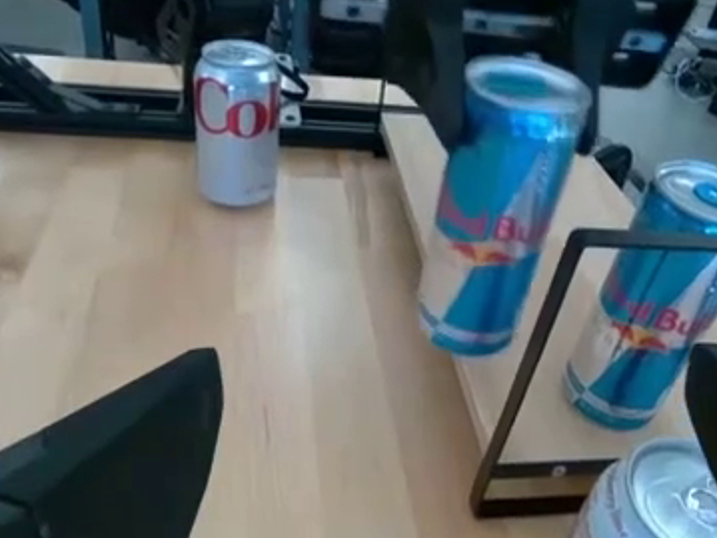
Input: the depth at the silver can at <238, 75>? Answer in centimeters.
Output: roughly 47.4 cm
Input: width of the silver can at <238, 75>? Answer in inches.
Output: roughly 2.4 in
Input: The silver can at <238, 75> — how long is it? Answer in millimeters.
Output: roughly 127 mm
